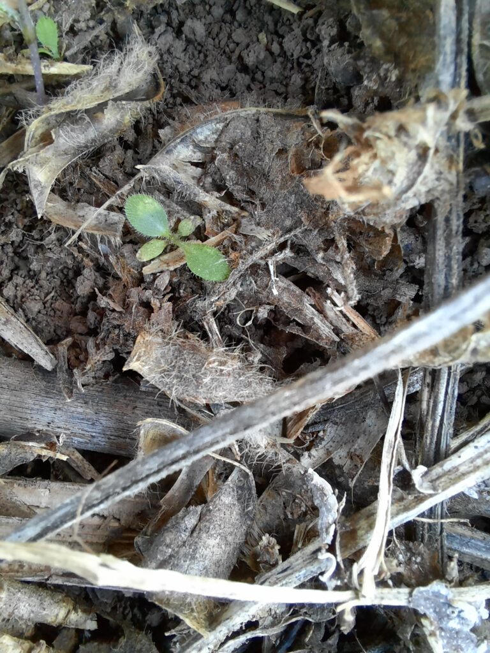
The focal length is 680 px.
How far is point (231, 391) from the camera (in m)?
0.165
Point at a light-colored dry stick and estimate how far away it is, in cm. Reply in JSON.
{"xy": [384, 494], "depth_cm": 15.0}
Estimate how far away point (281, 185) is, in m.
0.160
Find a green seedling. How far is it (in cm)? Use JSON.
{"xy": [163, 236], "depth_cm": 16.3}
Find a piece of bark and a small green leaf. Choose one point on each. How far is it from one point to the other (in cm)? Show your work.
Piece of bark: pixel (204, 544), depth ≈ 16.1 cm
Small green leaf: pixel (205, 261), depth ≈ 16.0 cm
Difference across the image ≈ 6.7 cm
Depth difference = 16.1 - 16.0 = 0.1 cm
Distance = √(difference across the image² + depth difference²) = √(6.7² + 0.1²) = 6.7 cm
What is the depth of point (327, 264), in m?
0.161
